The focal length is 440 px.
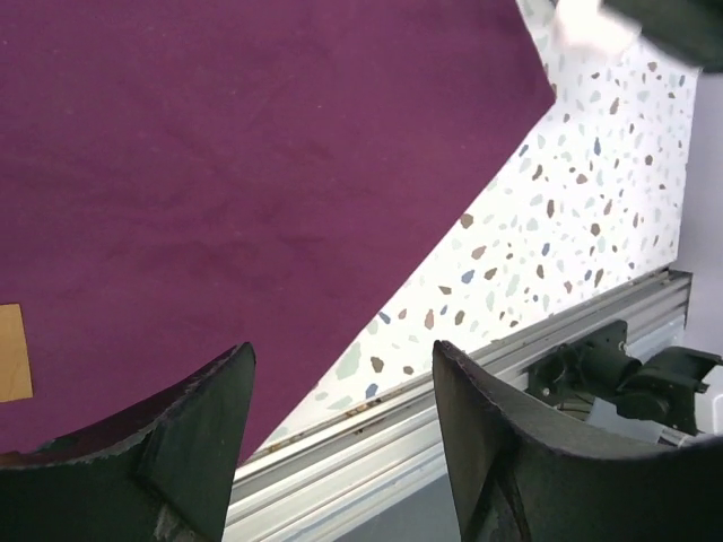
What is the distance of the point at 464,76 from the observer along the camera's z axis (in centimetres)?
38.2

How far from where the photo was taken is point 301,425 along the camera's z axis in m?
0.368

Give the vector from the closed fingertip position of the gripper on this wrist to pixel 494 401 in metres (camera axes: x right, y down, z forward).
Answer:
(0.035, 0.002, -0.055)

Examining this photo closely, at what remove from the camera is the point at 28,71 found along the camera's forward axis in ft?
0.746

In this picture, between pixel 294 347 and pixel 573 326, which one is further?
pixel 573 326

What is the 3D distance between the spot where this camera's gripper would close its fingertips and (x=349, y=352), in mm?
235

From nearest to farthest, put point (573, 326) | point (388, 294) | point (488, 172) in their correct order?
point (388, 294)
point (488, 172)
point (573, 326)

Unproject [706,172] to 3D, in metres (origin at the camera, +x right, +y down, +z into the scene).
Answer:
(0.499, -0.152, 0.643)

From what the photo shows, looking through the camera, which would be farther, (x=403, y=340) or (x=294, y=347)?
(x=403, y=340)

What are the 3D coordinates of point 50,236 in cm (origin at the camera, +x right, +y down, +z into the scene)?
(-18.0, -2.2, 24.7)

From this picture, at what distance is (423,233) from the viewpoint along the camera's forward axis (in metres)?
0.392

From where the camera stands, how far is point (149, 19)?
251 millimetres

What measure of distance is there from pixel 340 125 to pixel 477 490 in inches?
11.23

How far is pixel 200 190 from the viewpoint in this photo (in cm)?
28.5

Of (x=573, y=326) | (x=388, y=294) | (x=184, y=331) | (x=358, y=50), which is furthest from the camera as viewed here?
(x=573, y=326)

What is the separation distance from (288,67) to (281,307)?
170 millimetres

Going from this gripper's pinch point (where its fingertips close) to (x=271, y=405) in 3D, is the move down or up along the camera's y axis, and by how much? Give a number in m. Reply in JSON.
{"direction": "down", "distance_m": 0.078}

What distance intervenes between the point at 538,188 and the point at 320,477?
36.1cm

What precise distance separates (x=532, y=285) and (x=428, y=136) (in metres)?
0.224

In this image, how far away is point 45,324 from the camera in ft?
0.832

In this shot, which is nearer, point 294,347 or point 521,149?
point 294,347

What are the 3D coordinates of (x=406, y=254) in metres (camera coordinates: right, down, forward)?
(0.033, -0.018, 0.387)

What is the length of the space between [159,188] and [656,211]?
0.641m

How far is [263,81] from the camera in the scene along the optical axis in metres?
0.292

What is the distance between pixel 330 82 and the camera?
0.318 m

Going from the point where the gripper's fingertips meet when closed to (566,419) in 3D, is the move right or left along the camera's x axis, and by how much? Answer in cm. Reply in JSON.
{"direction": "right", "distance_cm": 4.7}

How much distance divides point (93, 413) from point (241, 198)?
0.167 metres
